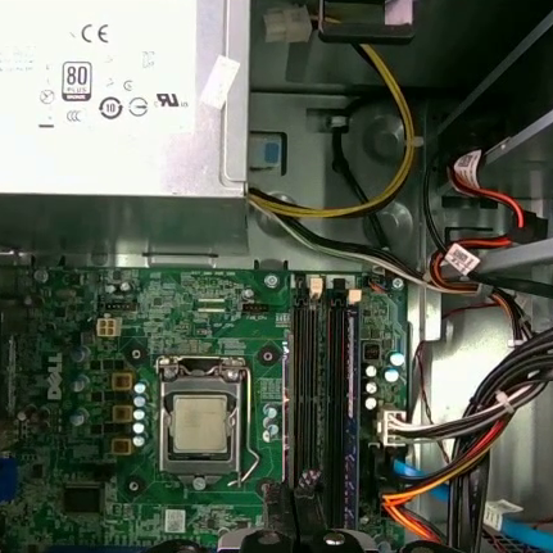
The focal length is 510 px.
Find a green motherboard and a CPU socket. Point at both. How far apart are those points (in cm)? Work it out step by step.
Green motherboard: pixel (163, 391), depth ≈ 28.4 cm
CPU socket: pixel (203, 389), depth ≈ 28.5 cm
Gap across the image ≈ 2.2 cm
Depth gap = 28.5 - 28.4 = 0.1 cm
Straight-line distance = √(gap across the image² + depth gap²) = √(2.2² + 0.1²) = 2.2 cm
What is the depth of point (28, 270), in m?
0.29
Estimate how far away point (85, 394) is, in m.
0.29
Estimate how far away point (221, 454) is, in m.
0.28
